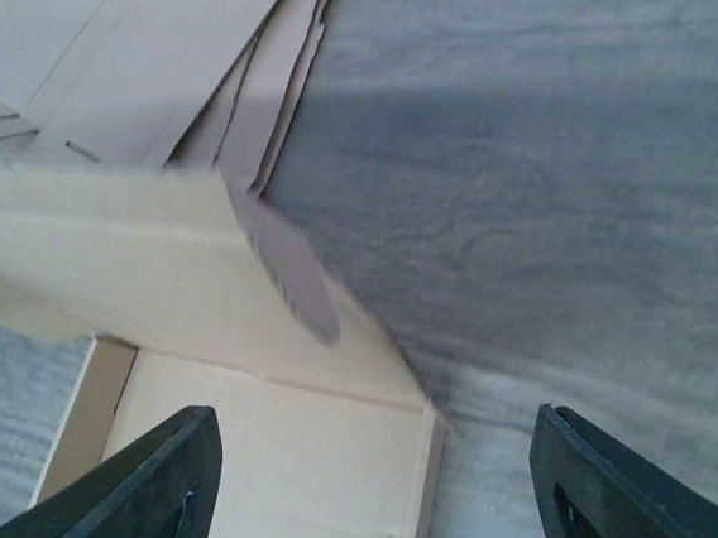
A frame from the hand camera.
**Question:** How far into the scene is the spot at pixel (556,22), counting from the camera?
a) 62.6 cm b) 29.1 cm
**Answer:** b

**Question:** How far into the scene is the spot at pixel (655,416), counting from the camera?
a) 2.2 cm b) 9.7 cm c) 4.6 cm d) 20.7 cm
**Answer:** d

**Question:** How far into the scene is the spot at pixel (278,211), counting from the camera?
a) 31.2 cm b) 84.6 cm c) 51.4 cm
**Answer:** a

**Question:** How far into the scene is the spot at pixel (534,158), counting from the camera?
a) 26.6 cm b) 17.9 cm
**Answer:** a

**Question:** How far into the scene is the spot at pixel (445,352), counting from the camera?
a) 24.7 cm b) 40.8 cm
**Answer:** a

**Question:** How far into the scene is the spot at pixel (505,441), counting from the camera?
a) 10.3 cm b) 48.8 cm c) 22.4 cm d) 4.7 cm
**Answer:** c

